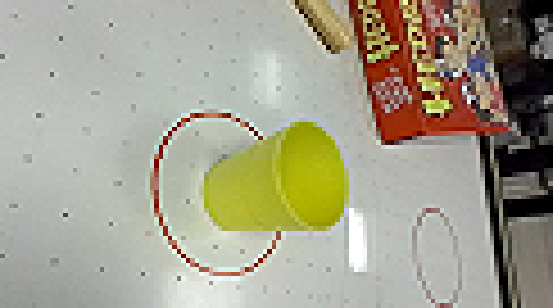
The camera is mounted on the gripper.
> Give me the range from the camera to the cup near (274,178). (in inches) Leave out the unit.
9.5
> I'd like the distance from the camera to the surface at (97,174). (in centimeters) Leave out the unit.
24.8
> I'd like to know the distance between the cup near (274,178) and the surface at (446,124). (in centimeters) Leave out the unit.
34.1
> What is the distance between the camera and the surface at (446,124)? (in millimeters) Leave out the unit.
506
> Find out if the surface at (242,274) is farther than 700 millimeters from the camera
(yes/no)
No
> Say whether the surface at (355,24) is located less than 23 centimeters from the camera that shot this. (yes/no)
No
